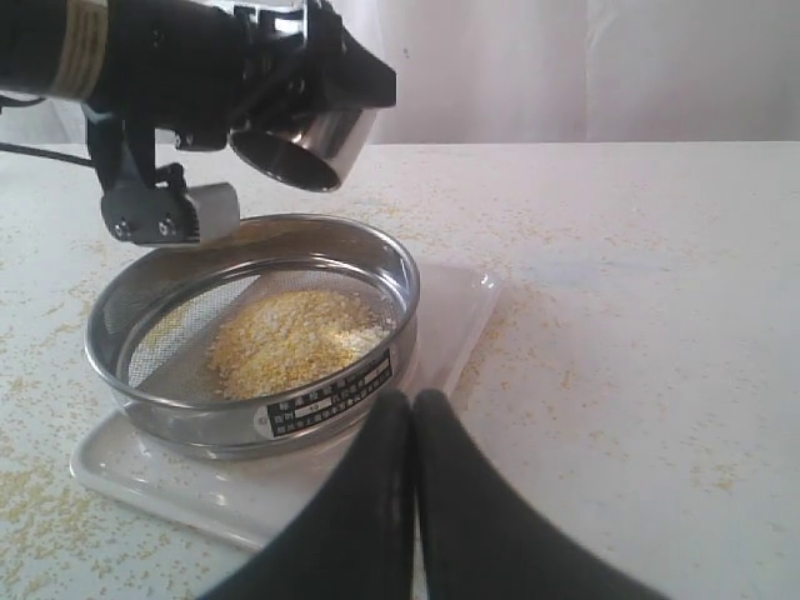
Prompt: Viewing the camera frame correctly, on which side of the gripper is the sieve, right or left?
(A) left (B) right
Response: A

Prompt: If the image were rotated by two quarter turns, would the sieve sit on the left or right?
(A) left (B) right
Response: B

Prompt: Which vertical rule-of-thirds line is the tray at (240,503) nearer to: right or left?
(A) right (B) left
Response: B

